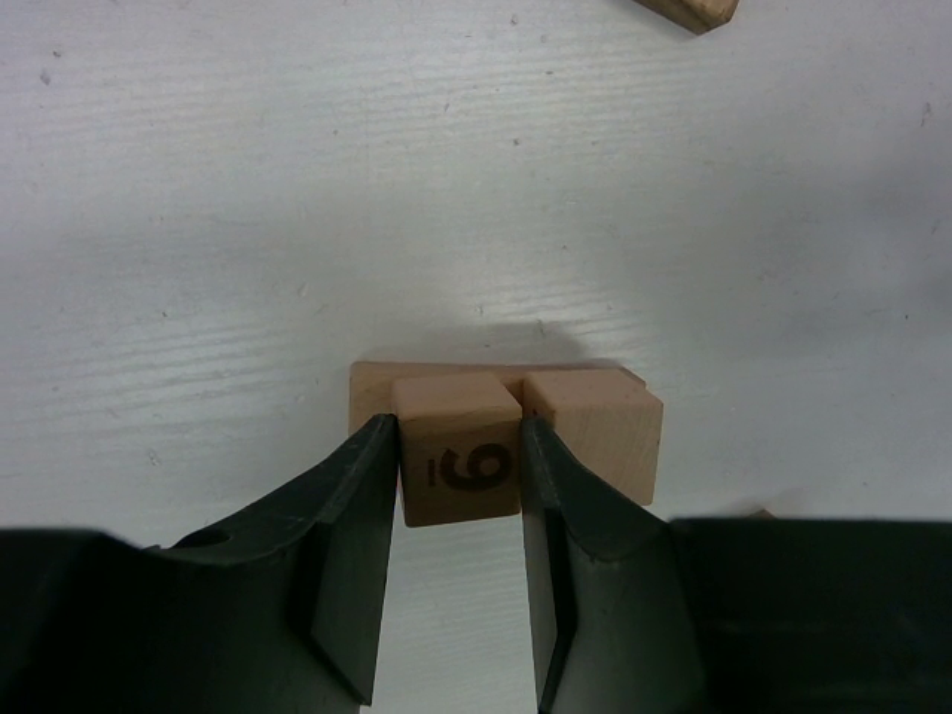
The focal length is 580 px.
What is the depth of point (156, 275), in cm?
15.6
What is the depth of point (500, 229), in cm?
17.2
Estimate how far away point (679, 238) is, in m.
0.184
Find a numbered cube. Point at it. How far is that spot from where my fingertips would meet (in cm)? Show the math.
Where the fingertips would meet: pixel (453, 457), depth ≈ 14.8 cm
Numbered cube: pixel (461, 420), depth ≈ 13.7 cm
Forward = object depth - fingertip depth = 13.7 - 14.8 = -1.1 cm
Right of the fingertips ≈ 0.3 cm
Down from the fingertips ≈ -1.1 cm
Distance = sqrt(forward^2 + right^2 + down^2) = sqrt((-1.1)^2 + 0.3^2 + (-1.1)^2) = 1.6 cm
